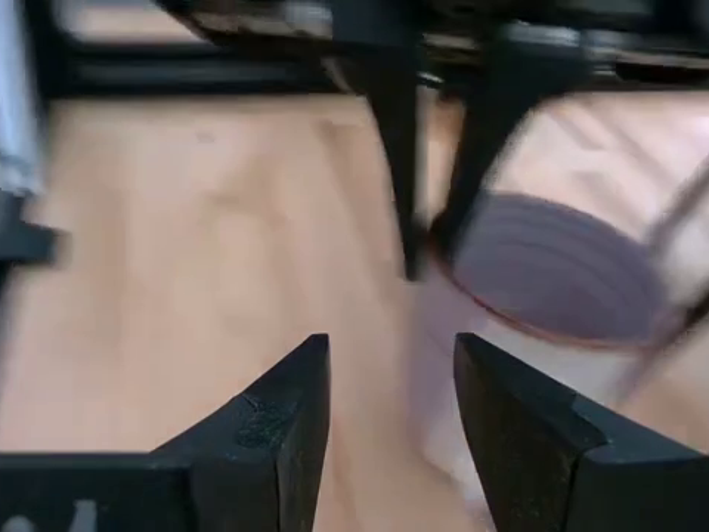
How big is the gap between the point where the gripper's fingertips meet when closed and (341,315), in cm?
16.3

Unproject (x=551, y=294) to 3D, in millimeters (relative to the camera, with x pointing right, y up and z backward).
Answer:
(74, -11, -179)

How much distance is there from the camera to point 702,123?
49.1cm

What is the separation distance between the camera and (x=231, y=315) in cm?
26.3

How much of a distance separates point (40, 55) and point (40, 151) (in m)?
0.078

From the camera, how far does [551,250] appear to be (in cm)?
17.8

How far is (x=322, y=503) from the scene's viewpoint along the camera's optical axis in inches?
7.91

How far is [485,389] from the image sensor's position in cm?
8.7

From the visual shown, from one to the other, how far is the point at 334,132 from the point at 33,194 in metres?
0.223

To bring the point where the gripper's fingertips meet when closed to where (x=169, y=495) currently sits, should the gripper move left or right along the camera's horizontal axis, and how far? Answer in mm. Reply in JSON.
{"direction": "left", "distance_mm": 24}

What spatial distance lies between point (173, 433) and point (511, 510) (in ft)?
0.581

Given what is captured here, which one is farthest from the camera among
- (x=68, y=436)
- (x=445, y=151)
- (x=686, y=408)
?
(x=445, y=151)

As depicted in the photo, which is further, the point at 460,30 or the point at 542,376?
the point at 460,30

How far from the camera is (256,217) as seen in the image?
0.319 m

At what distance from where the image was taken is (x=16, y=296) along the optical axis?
25.5 centimetres

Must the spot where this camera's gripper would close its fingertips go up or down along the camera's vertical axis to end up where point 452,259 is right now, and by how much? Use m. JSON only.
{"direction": "up", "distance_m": 0.021}

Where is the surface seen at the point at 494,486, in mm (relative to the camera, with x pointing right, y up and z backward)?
(25, -39, -85)

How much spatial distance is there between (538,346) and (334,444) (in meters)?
0.119

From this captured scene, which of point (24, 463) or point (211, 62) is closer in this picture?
point (24, 463)

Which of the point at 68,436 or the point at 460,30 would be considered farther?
the point at 68,436

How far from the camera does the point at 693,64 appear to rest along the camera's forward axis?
5.40 inches

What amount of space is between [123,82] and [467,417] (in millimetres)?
409

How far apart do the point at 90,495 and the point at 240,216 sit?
292mm

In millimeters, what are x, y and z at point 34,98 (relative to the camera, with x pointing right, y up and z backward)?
(-218, 114, -324)

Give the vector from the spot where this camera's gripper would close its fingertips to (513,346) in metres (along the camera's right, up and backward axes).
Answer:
(0.035, -0.004, -0.029)

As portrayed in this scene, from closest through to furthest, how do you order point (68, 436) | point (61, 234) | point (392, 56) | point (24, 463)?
point (24, 463)
point (392, 56)
point (68, 436)
point (61, 234)

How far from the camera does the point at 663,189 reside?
1.302 ft
